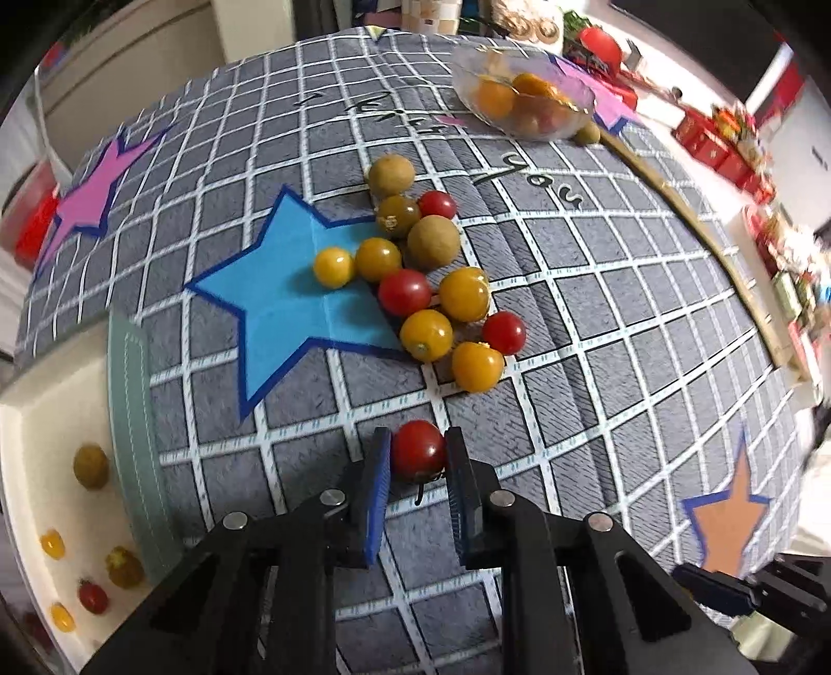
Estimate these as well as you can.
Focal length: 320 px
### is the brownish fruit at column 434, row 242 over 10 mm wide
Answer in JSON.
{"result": true}

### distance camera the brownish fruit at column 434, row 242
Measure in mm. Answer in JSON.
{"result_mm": 141}

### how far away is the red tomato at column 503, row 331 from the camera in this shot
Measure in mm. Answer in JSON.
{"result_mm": 135}

